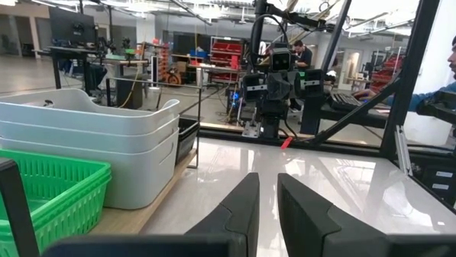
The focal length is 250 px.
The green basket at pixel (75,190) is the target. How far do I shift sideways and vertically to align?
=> left 7 in, down 3 in
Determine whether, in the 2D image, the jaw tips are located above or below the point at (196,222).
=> above
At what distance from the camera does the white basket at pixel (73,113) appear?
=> 11 in
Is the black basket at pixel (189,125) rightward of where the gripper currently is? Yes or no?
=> no
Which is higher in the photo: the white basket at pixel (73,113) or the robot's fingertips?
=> the white basket at pixel (73,113)
